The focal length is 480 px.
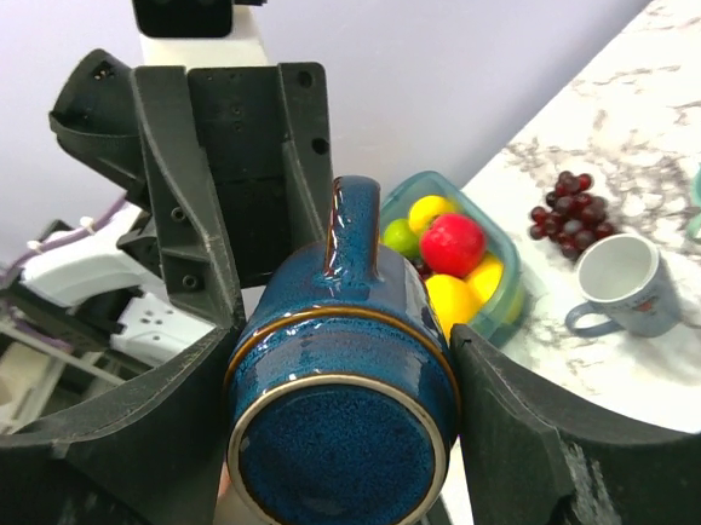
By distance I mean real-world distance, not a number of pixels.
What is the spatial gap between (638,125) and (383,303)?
618mm

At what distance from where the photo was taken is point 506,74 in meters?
0.756

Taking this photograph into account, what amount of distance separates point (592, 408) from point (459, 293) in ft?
1.467

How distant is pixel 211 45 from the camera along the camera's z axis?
0.220 metres

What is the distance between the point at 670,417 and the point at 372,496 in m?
0.382

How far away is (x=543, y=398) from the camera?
3.32 inches

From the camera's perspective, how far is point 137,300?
53.9 cm

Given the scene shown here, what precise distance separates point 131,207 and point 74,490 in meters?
0.371

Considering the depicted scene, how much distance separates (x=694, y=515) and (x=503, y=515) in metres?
0.053

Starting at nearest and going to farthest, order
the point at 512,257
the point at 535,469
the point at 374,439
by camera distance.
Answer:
the point at 535,469, the point at 374,439, the point at 512,257

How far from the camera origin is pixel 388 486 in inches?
4.24

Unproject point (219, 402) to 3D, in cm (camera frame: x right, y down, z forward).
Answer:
(-3.3, 3.6, 12.1)

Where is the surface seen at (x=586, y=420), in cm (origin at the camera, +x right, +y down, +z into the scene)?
(3.6, 2.4, 7.1)

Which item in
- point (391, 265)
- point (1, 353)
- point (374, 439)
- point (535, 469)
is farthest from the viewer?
point (1, 353)

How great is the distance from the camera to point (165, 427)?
0.293ft

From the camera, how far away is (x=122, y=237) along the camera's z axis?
374mm

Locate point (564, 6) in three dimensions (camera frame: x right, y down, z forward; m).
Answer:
(0.331, -0.395, 0.725)

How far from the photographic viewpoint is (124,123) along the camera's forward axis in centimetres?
26.3

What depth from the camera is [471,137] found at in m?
0.794

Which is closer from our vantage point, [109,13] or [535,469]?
[535,469]

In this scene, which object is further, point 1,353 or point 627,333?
point 1,353

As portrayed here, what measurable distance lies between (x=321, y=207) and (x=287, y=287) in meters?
0.061

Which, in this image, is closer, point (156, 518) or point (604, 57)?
point (156, 518)
